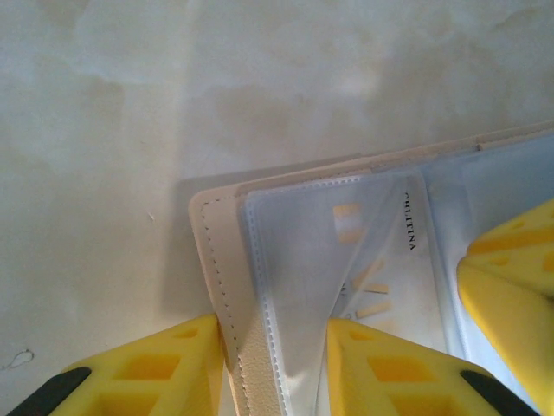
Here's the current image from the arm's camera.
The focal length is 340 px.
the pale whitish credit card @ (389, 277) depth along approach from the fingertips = 0.5 in
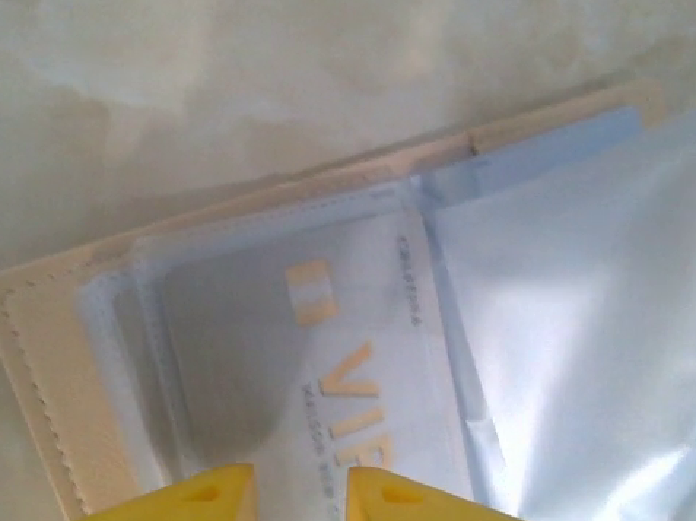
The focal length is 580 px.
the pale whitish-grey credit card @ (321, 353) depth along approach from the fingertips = 0.9 in
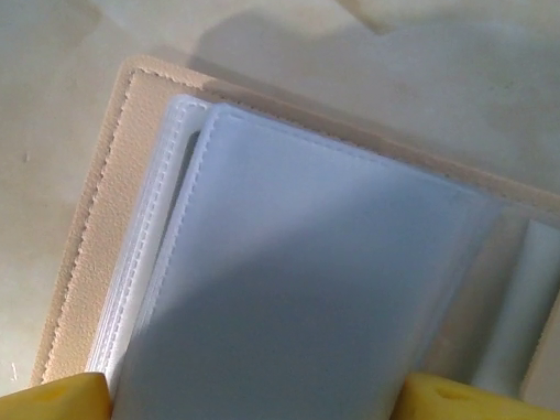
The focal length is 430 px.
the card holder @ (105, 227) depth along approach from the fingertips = 1.0 in
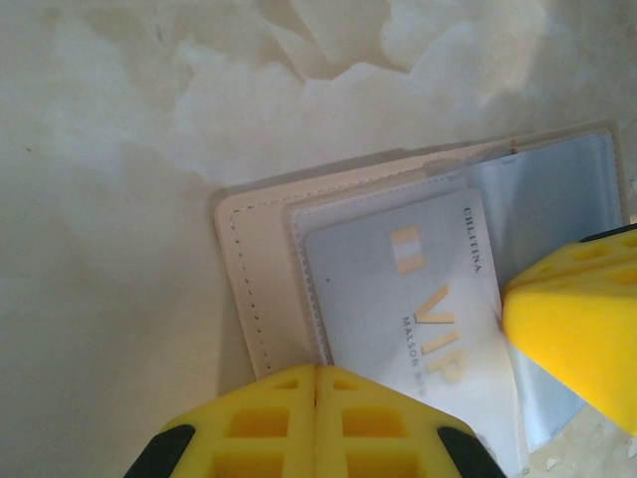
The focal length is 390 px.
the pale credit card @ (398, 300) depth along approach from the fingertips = 0.6 in
